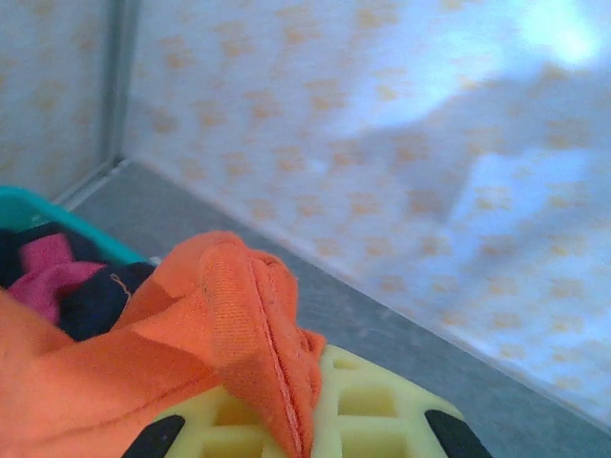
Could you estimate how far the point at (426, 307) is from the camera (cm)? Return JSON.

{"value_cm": 72.8}

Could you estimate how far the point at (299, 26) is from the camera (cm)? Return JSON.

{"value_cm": 46.8}

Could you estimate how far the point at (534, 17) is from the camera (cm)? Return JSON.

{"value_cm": 40.0}

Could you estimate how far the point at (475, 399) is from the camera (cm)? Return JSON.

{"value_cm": 68.0}

